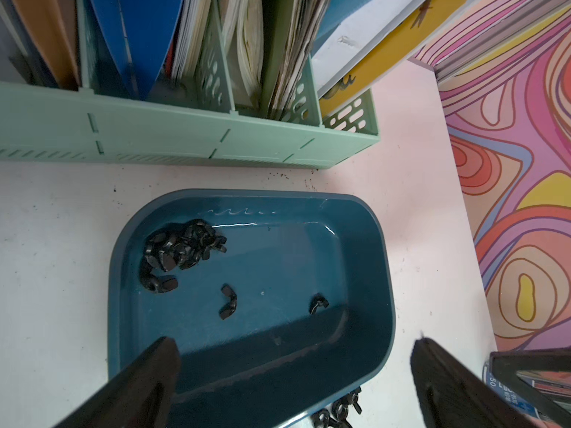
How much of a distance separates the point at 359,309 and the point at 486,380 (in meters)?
0.363

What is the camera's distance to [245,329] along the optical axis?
23.9 centimetres

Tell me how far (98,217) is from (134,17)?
0.134m

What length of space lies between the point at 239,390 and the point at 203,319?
0.219 feet

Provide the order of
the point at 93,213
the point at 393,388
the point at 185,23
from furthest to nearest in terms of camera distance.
the point at 393,388 > the point at 93,213 > the point at 185,23

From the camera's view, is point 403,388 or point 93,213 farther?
point 403,388

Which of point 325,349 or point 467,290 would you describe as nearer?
point 325,349

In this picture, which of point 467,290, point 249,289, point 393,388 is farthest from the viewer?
point 467,290

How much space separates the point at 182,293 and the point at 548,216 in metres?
0.653

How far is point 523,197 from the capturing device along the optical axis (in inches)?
19.40

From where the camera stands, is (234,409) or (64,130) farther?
(234,409)

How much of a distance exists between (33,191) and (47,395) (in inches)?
5.10

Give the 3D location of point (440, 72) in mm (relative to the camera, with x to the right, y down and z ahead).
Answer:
(384, -326, 593)

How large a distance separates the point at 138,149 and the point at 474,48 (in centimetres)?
70.0

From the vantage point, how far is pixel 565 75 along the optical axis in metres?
0.433

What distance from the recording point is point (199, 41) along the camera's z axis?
0.203 m

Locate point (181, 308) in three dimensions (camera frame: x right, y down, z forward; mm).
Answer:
(-88, 75, 214)

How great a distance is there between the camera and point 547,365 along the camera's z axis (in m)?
0.177

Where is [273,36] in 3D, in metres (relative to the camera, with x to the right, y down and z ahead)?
(-0.008, -0.126, 0.187)

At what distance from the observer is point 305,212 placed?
10.53 inches

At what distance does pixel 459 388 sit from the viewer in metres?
0.067

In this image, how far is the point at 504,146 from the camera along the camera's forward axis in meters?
0.514

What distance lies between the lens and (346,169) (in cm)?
34.9
